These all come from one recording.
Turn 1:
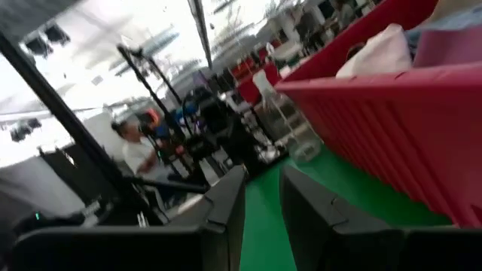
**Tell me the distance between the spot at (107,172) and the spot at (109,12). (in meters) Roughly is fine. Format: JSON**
{"estimate_m": 3.85}

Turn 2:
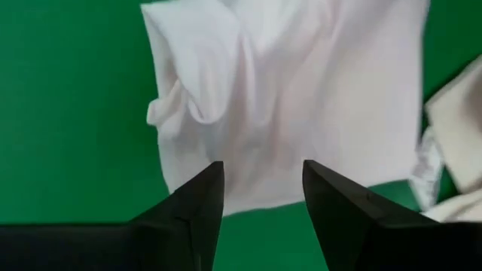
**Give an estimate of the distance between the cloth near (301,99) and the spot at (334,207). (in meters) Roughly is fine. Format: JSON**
{"estimate_m": 0.07}

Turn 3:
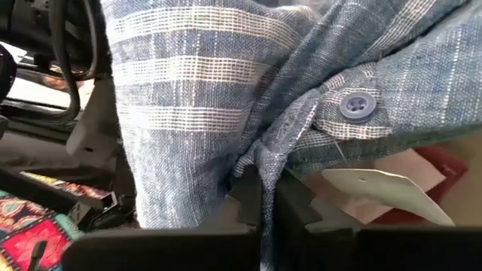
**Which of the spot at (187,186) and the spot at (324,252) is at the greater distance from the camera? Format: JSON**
{"estimate": "spot at (187,186)"}

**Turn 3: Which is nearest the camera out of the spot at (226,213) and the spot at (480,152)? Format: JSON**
{"estimate": "spot at (226,213)"}

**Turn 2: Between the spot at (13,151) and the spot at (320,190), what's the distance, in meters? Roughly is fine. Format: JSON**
{"estimate_m": 0.13}

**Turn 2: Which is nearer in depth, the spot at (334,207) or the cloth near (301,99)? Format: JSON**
{"estimate": "spot at (334,207)"}

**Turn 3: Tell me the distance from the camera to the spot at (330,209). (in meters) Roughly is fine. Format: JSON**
{"estimate_m": 0.06}

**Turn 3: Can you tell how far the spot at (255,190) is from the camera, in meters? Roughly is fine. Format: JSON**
{"estimate_m": 0.08}

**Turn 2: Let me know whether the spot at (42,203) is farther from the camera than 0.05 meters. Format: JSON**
{"estimate": true}

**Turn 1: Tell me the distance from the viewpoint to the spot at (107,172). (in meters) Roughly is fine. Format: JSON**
{"estimate_m": 0.66}

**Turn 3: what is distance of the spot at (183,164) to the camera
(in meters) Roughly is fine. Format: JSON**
{"estimate_m": 0.09}

